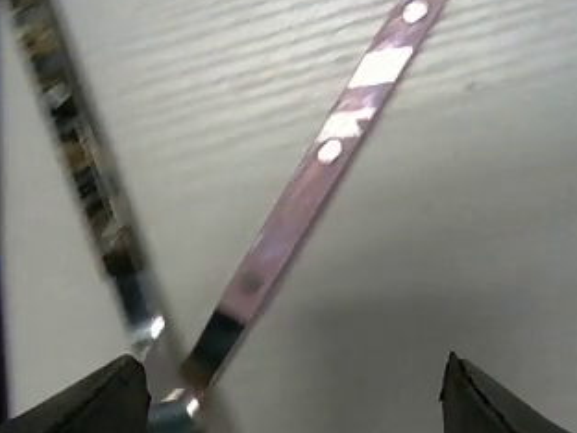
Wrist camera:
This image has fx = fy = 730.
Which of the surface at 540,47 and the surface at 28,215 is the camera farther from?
the surface at 28,215

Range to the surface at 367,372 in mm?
233 millimeters

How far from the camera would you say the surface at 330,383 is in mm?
235 millimeters

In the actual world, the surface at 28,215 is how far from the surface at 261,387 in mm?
96 millimeters

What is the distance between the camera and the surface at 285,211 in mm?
228 millimeters

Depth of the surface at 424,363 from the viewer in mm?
229 millimeters

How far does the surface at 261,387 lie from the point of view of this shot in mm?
239 millimeters

